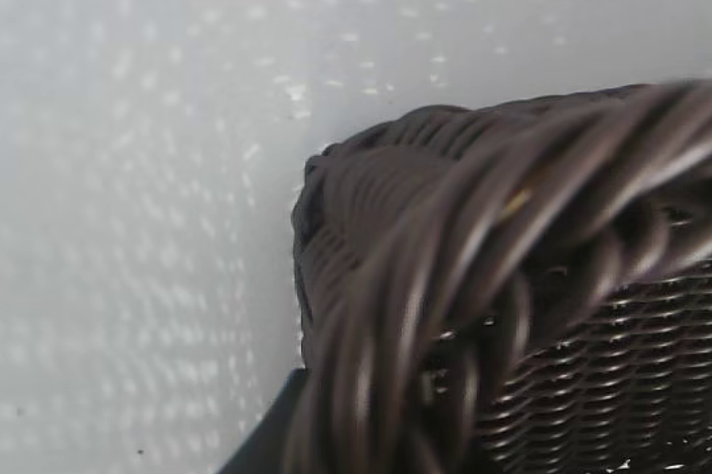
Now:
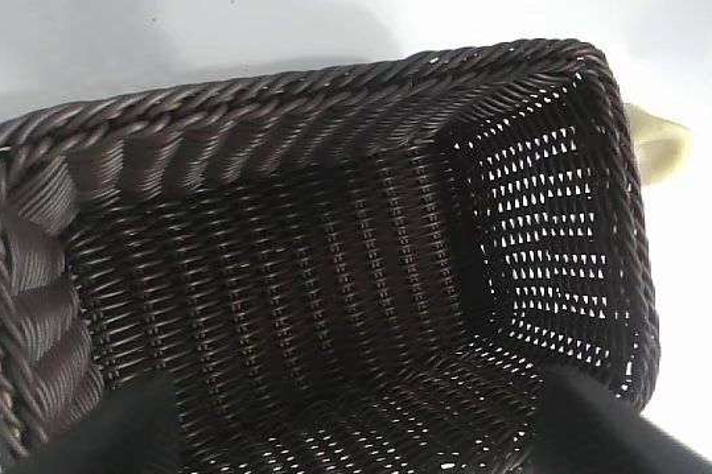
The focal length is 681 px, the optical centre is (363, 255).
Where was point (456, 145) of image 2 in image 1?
out of view
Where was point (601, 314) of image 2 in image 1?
out of view
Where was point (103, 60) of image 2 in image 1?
out of view
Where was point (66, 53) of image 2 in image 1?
out of view
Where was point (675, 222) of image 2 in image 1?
out of view
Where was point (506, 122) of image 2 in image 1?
out of view
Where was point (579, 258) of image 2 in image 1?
out of view
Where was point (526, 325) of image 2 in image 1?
out of view
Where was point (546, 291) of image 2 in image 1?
out of view
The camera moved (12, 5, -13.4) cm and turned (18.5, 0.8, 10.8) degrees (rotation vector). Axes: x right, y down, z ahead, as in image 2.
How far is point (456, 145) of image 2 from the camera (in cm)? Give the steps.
In image 1: out of view, so can't triangulate
Estimated depth ≈ 39.1 cm
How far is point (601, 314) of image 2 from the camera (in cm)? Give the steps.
In image 1: out of view, so can't triangulate
Estimated depth ≈ 34.2 cm
